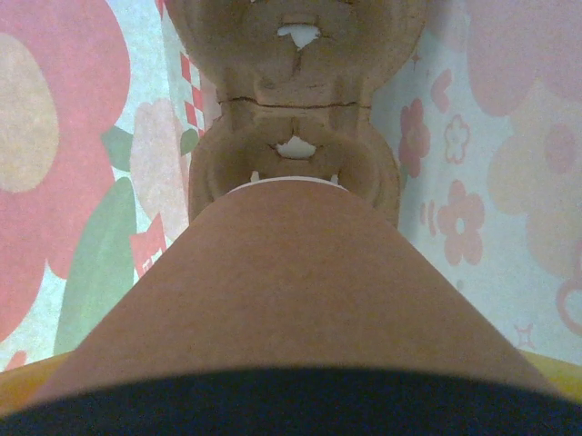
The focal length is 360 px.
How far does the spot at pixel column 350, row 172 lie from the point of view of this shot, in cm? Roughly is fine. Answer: 17 cm
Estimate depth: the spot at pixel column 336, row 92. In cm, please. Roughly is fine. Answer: 16 cm
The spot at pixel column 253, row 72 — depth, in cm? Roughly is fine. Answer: 15 cm
